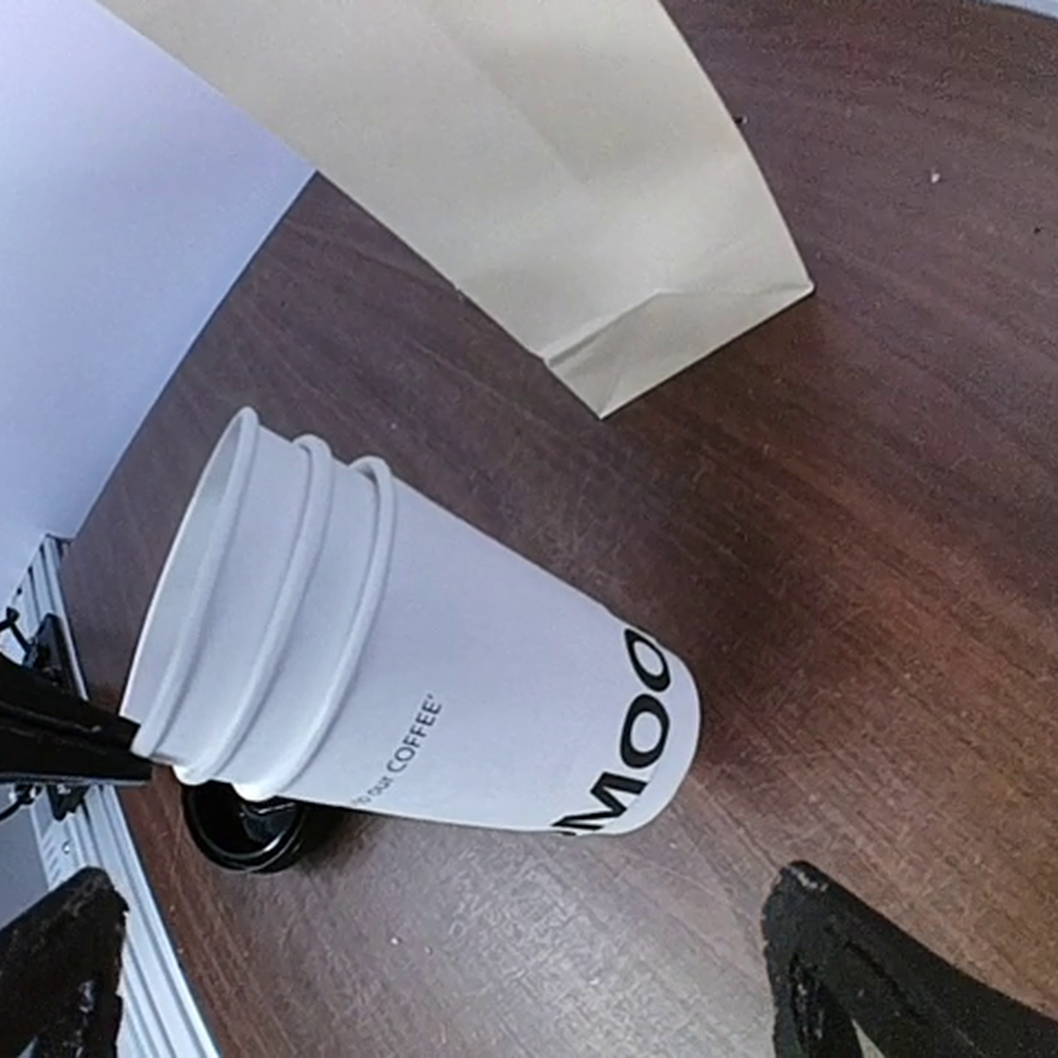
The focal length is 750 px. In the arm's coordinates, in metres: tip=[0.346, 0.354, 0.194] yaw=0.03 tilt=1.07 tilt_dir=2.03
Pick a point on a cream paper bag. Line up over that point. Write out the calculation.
Cream paper bag: at (547, 144)
Going straight down, the gripper lands at: (771, 882)
Offset right in the picture ≈ 0.017 m (measured in the arm's xy plane; from this camera angle, the point appears left of the landing spot)
Offset up in the picture ≈ 0.207 m
Picture right, in the arm's axes = (cos(yaw), sin(yaw)) = (cos(0.03), sin(0.03)) = (1.000, 0.030)
Picture up, in the arm's axes = (-sin(yaw), cos(yaw)) = (-0.030, 1.000)
Move = offset right * picture right + offset up * picture up = 0.017 * (1.000, 0.030) + 0.207 * (-0.030, 1.000) = (0.011, 0.208) m
Target = tip + move = (0.346, 0.354) + (0.011, 0.208) = (0.357, 0.562) m
Distance to move = sqrt(0.011^2 + 0.208^2) = 0.208 m
Lined up to begin with (within 0.02 m)? 0.208 >= 0.02, so no
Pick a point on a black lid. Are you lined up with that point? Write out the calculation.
Black lid: at (243, 836)
Going straight down, the gripper lands at: (771, 882)
Offset right in the picture ≈ -0.247 m
Offset up in the picture ≈ 0.035 m
Picture right, in the arm's axes = (cos(yaw), sin(yaw)) = (cos(0.03), sin(0.03)) = (1.000, 0.030)
Picture up, in the arm's axes = (-sin(yaw), cos(yaw)) = (-0.030, 1.000)
Move = offset right * picture right + offset up * picture up = -0.247 * (1.000, 0.030) + 0.035 * (-0.030, 1.000) = (-0.248, 0.028) m
Target = tip + move = (0.346, 0.354) + (-0.248, 0.028) = (0.098, 0.382) m
Distance to move = sqrt((-0.248)^2 + 0.028^2) = 0.250 m
Lined up (within 0.02 m)? 0.250 >= 0.02, so no
